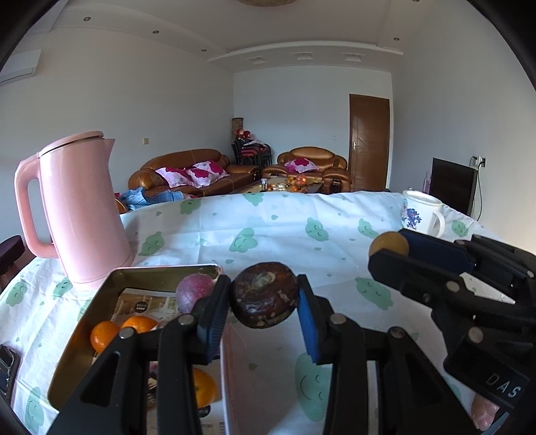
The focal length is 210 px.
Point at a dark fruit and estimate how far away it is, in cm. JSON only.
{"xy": [265, 292], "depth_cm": 9.8}
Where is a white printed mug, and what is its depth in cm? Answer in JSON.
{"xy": [421, 212], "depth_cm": 32.2}
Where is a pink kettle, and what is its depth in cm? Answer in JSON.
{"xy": [90, 245], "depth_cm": 22.0}
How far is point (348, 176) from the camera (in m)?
3.18
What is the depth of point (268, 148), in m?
4.14
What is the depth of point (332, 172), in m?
3.27
